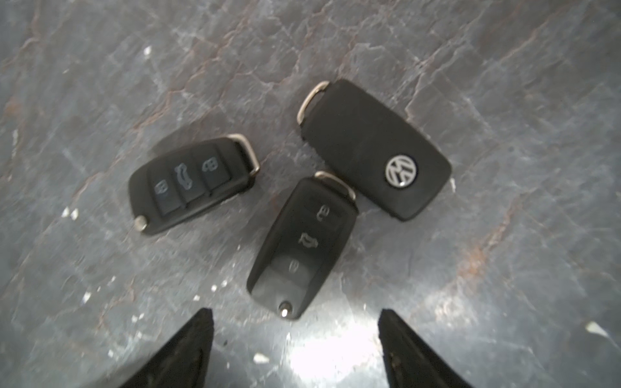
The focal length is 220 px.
<question>Now find how far point <335, 95> is from point <293, 250>.
[A] 3 cm
[B] 7 cm</question>
<answer>B</answer>
<question>Give the 3D distance separating point <77, 19> and point <133, 99>.
[A] 6 cm
[B] 3 cm
[C] 10 cm</question>
<answer>A</answer>
<question>Please give distance of point <125, 281> from point <279, 208>.
[A] 6 cm
[B] 11 cm
[C] 19 cm
[D] 4 cm</question>
<answer>B</answer>
<question>how far away is point <279, 208> from the camera in this shot
[A] 6 cm
[B] 12 cm</question>
<answer>B</answer>
